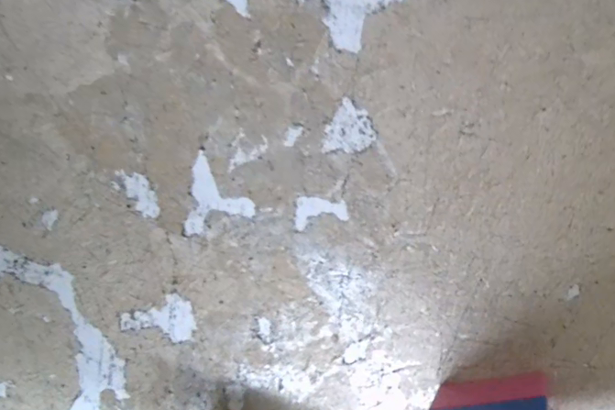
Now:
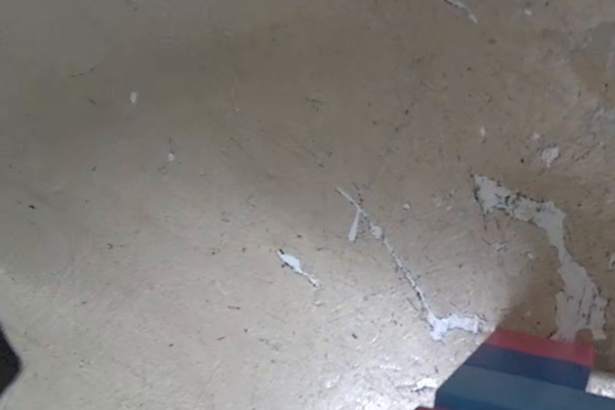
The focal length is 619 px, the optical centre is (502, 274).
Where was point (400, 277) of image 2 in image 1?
out of view
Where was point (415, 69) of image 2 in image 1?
out of view
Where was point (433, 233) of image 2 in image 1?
out of view
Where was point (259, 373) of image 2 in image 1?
out of view
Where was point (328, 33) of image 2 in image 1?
out of view
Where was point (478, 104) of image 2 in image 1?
out of view
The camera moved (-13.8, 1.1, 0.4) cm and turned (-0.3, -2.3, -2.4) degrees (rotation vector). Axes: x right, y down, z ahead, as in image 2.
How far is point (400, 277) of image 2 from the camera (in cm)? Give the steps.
In image 1: out of view, so can't triangulate
Estimated depth ~ 19.2 cm
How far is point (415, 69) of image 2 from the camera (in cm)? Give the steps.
In image 1: out of view, so can't triangulate
Estimated depth ~ 18.2 cm
